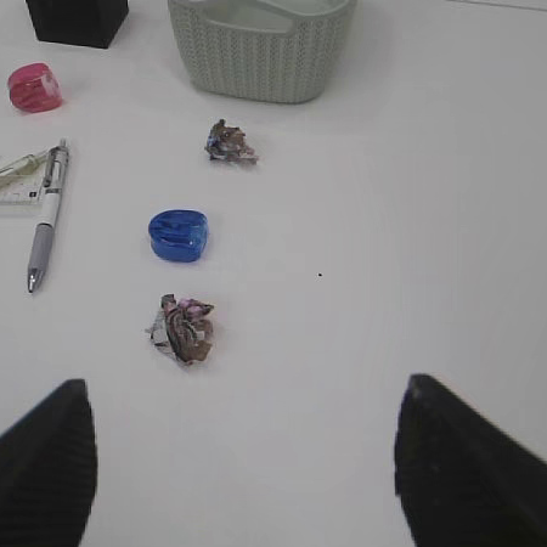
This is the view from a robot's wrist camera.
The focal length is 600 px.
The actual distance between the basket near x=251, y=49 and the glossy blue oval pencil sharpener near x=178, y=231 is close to 17 centimetres.
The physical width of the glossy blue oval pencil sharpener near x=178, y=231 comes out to 4 centimetres.
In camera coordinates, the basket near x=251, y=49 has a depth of 48 centimetres.
